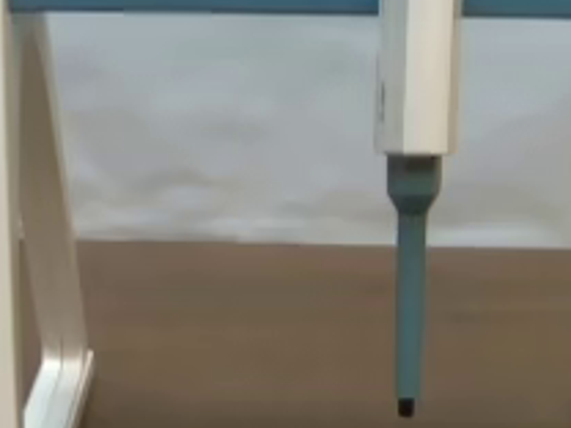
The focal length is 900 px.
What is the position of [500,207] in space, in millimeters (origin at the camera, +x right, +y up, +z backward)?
(149, 3, -648)

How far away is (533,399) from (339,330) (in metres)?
0.116

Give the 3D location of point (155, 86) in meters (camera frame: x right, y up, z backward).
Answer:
(-0.088, 0.084, -0.605)

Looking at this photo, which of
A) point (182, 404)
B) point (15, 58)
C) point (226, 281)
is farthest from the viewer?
point (226, 281)

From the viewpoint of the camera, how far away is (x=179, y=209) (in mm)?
632

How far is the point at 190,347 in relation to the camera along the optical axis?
1.647 feet

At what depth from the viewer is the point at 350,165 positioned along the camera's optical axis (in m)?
0.629

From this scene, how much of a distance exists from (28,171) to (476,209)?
358 mm

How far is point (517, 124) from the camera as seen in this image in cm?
63.0

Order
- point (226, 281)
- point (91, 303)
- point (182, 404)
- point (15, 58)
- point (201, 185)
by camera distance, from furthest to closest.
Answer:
point (201, 185)
point (226, 281)
point (91, 303)
point (182, 404)
point (15, 58)

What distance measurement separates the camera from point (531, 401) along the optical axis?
0.469 m

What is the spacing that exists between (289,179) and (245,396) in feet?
0.683

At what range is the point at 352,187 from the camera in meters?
0.634

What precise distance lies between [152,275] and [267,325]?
9.7 cm

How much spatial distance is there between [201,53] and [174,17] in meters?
0.028

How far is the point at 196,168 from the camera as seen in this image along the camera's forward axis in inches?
24.54

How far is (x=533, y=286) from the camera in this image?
1.946 ft

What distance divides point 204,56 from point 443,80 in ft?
1.087

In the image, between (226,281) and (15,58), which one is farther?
(226,281)

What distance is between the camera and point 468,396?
0.469 meters

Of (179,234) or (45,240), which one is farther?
(179,234)

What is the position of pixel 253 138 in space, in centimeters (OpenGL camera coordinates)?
(-2.3, 5.0, -61.9)

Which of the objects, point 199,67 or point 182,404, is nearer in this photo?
point 182,404
